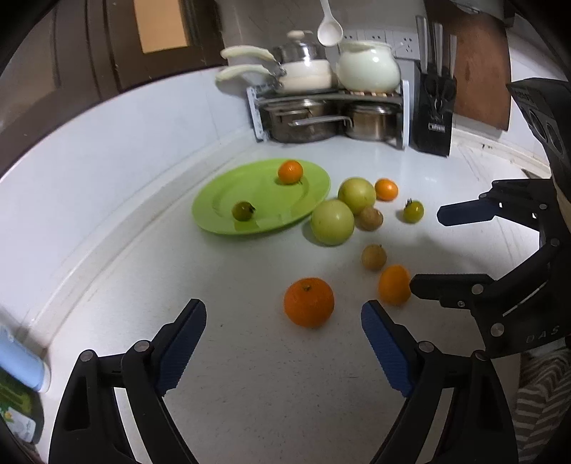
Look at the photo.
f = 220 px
<question>Exceeds 0.7 inches in width: the big orange at pixel (x=308, y=302)?
a) No
b) Yes</question>
<answer>b</answer>
<question>Which is further off, the green tomato at pixel (x=413, y=211) or the big orange at pixel (x=308, y=302)?
a) the green tomato
b) the big orange</question>
<answer>a</answer>
<question>How long would a straight line from the green tomato at pixel (x=413, y=211) to the big orange at pixel (x=308, y=302) be?
a) 2.0 inches
b) 1.0 inches
c) 7.1 inches
d) 3.8 inches</question>
<answer>c</answer>
<question>the depth at the green plate at pixel (x=278, y=203)?
a) 20.6 inches
b) 7.5 inches
c) 12.5 inches</question>
<answer>c</answer>
